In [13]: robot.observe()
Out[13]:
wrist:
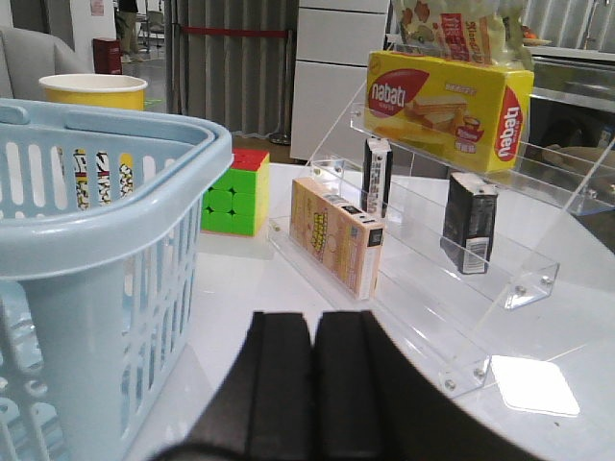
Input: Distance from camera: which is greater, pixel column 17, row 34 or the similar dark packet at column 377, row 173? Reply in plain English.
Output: Pixel column 17, row 34 is further away.
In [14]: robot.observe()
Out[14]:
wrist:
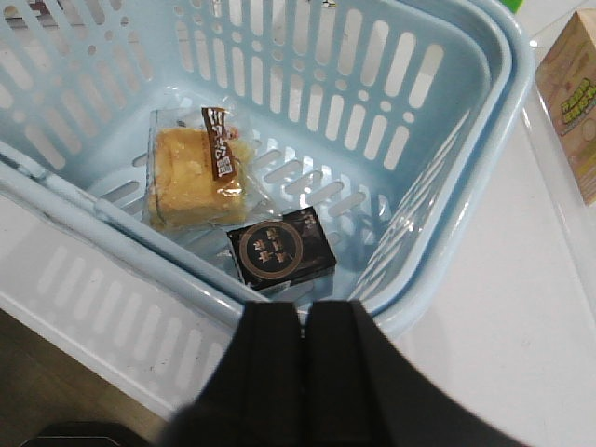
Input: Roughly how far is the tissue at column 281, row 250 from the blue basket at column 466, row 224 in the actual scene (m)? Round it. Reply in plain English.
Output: roughly 0.18m
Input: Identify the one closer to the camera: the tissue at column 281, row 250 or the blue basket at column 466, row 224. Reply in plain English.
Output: the blue basket
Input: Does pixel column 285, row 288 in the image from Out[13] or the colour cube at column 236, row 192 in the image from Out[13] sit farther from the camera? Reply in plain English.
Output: I'd go with the colour cube at column 236, row 192 in the image from Out[13].
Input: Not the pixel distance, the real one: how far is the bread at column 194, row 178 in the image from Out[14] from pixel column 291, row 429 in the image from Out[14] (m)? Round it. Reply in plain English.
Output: About 0.30m apart.
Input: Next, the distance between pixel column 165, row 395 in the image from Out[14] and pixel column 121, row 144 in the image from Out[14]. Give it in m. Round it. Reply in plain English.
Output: I get 0.22m.
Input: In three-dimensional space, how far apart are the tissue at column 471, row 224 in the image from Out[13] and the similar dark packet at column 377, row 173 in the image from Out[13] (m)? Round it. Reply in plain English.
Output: Best guess: 0.13m.
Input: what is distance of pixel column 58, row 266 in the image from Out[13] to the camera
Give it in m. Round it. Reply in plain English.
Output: The depth is 0.18m.
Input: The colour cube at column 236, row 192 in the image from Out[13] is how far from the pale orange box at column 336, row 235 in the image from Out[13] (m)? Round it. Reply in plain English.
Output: Roughly 0.16m.
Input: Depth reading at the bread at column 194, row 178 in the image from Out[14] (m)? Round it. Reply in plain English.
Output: 0.36m.
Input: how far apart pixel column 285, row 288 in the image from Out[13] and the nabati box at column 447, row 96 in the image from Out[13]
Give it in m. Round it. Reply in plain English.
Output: Best guess: 0.25m.
